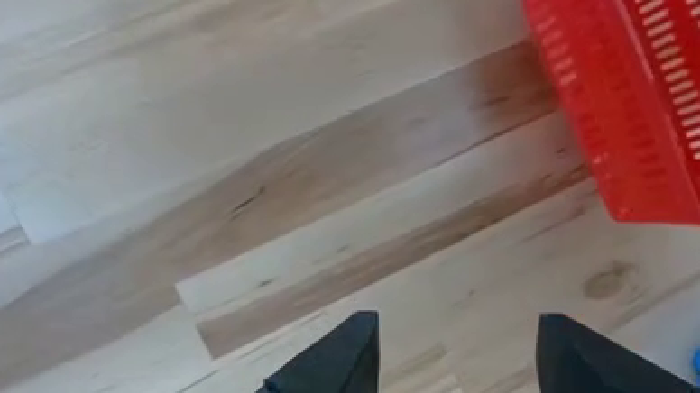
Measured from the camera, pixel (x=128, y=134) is 30 cm away.
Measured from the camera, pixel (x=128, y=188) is 30 cm away.
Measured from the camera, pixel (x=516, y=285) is 34 cm away.
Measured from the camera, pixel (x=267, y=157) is 31 cm away.
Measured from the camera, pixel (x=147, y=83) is 30 cm away.
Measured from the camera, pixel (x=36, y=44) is 29 cm away.
